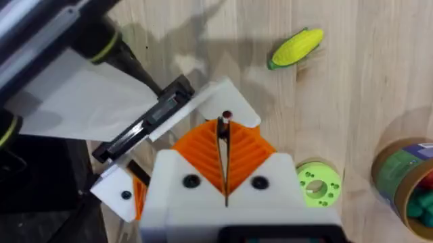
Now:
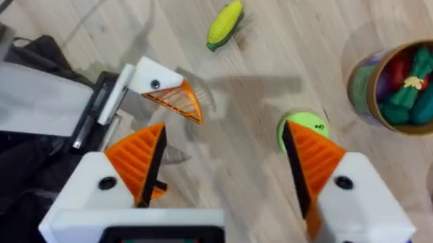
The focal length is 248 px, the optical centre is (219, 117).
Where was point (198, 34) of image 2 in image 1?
[262, 43]
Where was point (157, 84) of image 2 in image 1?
[228, 115]
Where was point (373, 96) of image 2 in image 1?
[407, 192]
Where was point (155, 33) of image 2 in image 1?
[218, 21]
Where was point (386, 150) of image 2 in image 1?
[378, 225]
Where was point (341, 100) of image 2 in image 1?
[364, 167]
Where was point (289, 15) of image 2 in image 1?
[361, 67]
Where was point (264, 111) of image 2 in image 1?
[289, 148]
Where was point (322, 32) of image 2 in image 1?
[382, 97]
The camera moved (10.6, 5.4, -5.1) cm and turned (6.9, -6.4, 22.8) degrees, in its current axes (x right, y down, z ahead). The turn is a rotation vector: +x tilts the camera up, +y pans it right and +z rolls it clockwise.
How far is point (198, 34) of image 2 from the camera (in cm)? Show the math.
In image 1: (262, 43)
Lens distortion: small
With the camera's turn undone = (262, 43) rotated by (-6.9, 6.4, -22.8) degrees = (262, 57)
Disparity in x = 262 - 198 = 64 px
Pixels from centre = 262 - 219 = 43 px
Depth = (focal length * move right - pixels from centre * move ahead) / disparity = (248 * 10.6 - 43 * (-5.1)) / 64 = (2628.8 - (-219.3)) / 64 = 2848.1 / 64 = 44.5 cm
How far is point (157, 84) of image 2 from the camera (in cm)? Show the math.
In image 1: (228, 115)
Lens distortion: small
With the camera's turn undone = (228, 115) rotated by (-6.9, 6.4, -22.8) degrees = (260, 135)
Disparity in x = 260 - 157 = 103 px
Pixels from centre = 260 - 219 = 41 px
Depth = (focal length * move right - pixels from centre * move ahead) / disparity = (248 * 10.6 - 41 * (-5.1)) / 103 = (2628.8 - (-209.1)) / 103 = 2837.9 / 103 = 27.6 cm
